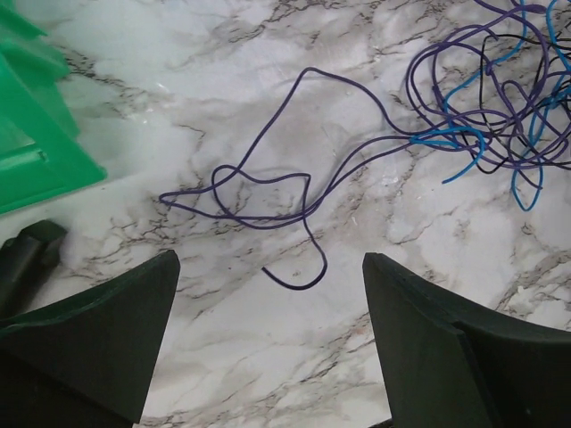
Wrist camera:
<question>does pixel <434, 215> sit further than 60 cm away from the lens</question>
<answer>No</answer>
<question>Which is farther away in this picture, pixel <304, 248> or pixel <100, 399>?</question>
<answer>Pixel <304, 248></answer>
<question>Which one is farther, camera-wise: pixel <358, 399> or pixel <241, 263>?</question>
<answer>Pixel <358, 399></answer>
